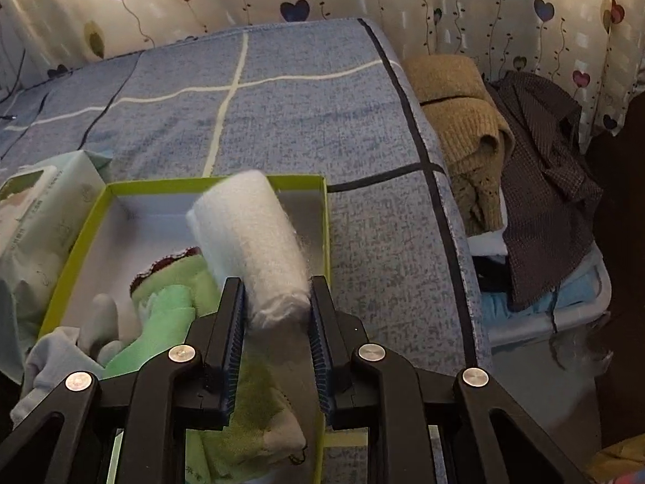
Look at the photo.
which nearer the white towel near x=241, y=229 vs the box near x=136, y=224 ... The white towel.
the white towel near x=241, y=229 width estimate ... 3.7 centimeters.
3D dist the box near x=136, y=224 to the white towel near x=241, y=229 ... 13.4 centimeters.
